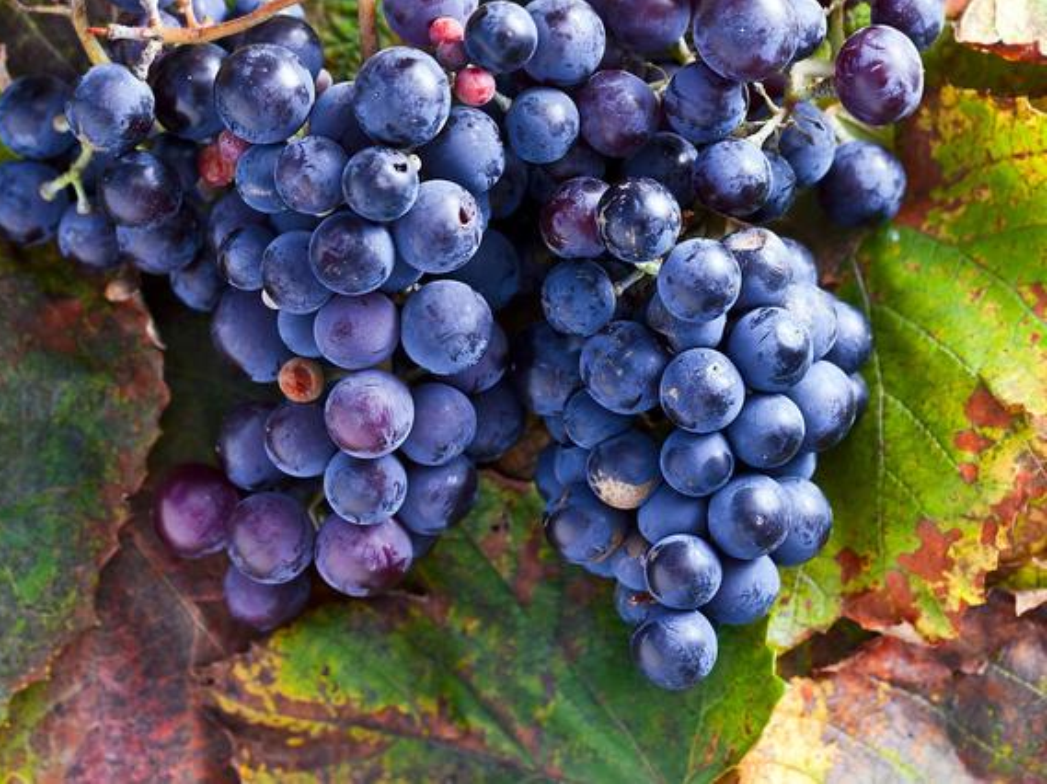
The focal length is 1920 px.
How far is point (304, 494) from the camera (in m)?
0.36
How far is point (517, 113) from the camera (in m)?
0.32
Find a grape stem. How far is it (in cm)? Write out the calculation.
Position in the image: (72, 179)
Edge pixels: (50, 199), (91, 146)
Span in the image = √((91 − 50)² + (199 − 146)²) = 67 px
Real span ≈ 1.2 cm
Distance from the camera = focal length × real span / span in the image = 1920 × 1.2 / 67 = 34.4 cm
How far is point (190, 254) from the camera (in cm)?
35.5
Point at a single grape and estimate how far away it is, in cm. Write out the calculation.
Position in the image: (878, 76)
Edge pixels: (869, 26), (889, 122)
Span in the image = √((889 − 869)² + (122 − 26)²) = 98 px
Real span ≈ 1.7 cm
Distance from the camera = focal length × real span / span in the image = 1920 × 1.7 / 98 = 33.3 cm
